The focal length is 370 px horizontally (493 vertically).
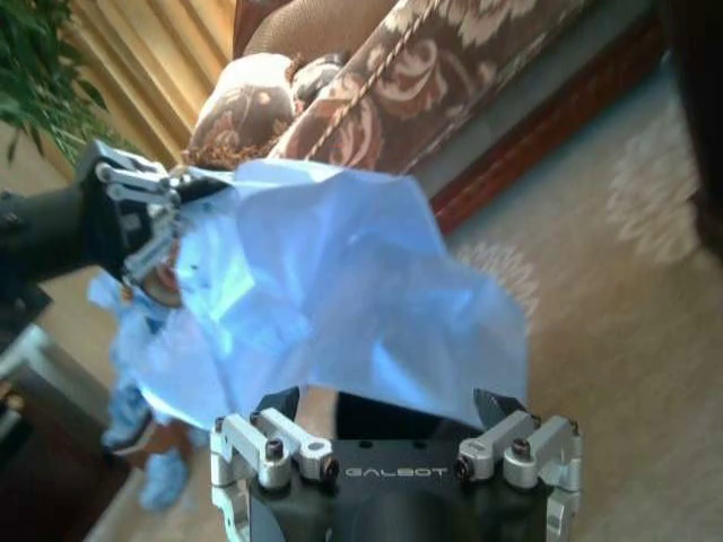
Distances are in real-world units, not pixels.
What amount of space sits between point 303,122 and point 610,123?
0.746m

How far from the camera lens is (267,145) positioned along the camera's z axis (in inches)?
38.95

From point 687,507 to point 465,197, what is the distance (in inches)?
24.05

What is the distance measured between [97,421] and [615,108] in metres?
2.507

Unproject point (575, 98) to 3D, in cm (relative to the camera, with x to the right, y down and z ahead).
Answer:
(47.1, -30.4, 81.9)

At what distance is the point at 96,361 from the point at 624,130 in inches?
99.33

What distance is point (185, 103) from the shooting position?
2471 mm

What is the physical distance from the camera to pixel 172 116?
8.260ft

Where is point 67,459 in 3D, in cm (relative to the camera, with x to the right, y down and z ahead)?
(-149.4, 67.6, 181.3)

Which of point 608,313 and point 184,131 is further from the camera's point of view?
point 184,131

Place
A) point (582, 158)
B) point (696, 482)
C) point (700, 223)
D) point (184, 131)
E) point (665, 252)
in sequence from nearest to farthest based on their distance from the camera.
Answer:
point (696, 482), point (700, 223), point (665, 252), point (582, 158), point (184, 131)

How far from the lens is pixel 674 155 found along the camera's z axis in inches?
28.05

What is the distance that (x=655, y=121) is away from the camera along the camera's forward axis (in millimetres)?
799

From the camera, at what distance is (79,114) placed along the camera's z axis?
173.1cm

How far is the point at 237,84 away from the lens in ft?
3.546

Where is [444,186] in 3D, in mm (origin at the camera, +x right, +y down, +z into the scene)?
(196, -172, 917)

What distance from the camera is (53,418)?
178.2 centimetres

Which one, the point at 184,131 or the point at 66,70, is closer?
the point at 66,70

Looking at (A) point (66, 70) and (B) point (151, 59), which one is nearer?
(A) point (66, 70)

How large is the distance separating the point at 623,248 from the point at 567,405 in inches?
10.34

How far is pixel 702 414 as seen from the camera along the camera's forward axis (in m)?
0.467

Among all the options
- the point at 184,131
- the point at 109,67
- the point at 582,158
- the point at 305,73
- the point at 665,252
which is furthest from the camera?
the point at 184,131

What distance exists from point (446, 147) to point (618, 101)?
18.07 inches
